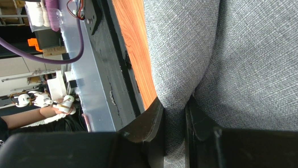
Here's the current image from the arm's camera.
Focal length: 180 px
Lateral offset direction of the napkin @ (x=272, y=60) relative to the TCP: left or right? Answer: I'm going with right.
